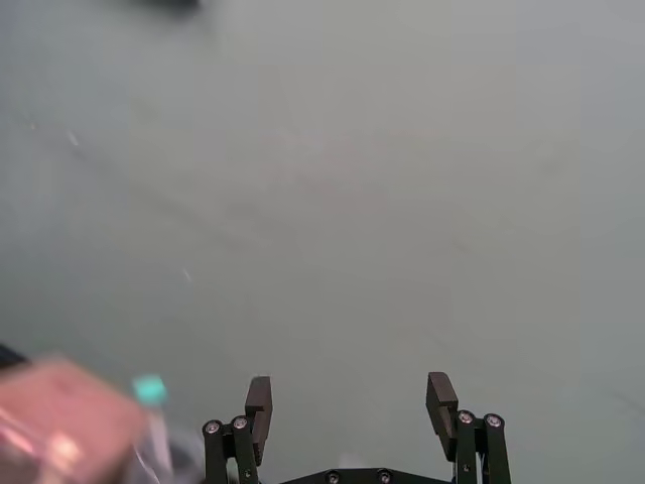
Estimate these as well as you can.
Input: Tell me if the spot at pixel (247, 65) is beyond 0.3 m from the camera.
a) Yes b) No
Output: a)
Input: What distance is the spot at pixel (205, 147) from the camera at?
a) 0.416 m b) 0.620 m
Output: a)
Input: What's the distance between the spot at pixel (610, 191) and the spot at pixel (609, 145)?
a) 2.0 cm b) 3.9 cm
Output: b)
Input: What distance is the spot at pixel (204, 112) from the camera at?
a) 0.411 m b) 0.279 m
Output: a)
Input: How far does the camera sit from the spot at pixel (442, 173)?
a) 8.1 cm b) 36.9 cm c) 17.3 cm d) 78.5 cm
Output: b)
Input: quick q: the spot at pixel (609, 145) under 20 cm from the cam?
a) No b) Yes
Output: a)
